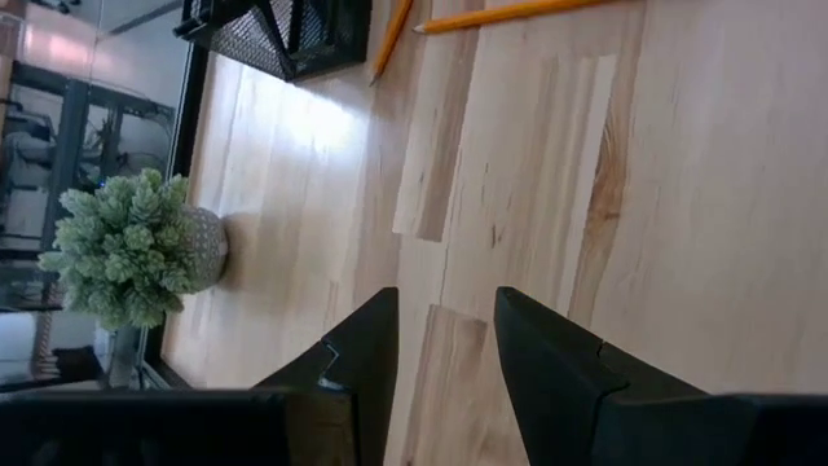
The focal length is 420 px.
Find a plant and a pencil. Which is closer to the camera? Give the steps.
Plant: pixel (122, 260), depth ≈ 34.4 cm
Pencil: pixel (458, 21), depth ≈ 26.8 cm
Compare the depths: 26.8 < 34.4
Answer: pencil
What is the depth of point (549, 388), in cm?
7.4
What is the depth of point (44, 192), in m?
2.662
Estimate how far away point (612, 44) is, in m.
0.208
